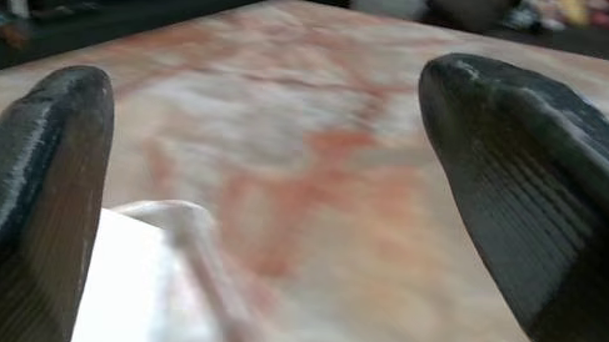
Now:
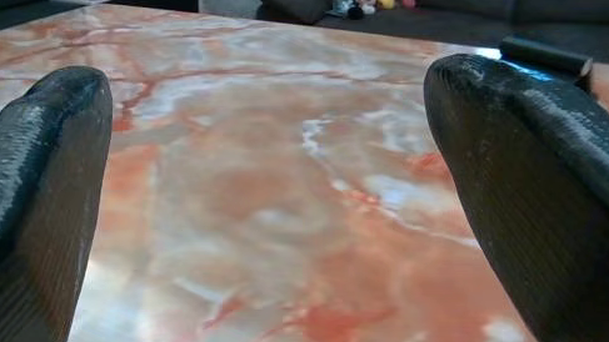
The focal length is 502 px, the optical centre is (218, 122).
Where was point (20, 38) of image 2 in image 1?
[221, 28]
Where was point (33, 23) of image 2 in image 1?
[225, 12]
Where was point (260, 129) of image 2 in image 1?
hidden
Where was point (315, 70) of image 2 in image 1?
hidden
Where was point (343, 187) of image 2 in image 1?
out of view
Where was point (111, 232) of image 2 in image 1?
[402, 268]
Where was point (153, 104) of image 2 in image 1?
[388, 119]
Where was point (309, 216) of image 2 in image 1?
out of view
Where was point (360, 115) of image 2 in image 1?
out of view
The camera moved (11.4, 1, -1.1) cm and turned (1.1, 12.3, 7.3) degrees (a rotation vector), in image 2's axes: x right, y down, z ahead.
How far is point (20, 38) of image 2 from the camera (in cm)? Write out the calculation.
Same point in image 1: (221, 28)
Lens distortion: small
With the camera's turn undone = (221, 28) rotated by (-1.1, -12.3, -7.3) degrees = (100, 43)
Parallax in x = 100 - 20 = 80 px
Pixels from centre = 100 - 218 = -118 px
Depth = (focal length * move right - pixels from centre * move ahead) / parallax = (502 * 11.4 - (-118) * (-1.1)) / 80 = (5722.8 - 129.8) / 80 = 5593 / 80 = 69.9 cm
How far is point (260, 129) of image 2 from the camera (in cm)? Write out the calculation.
Same point in image 1: hidden, so can't triangulate
Estimated depth ≈ 42.1 cm
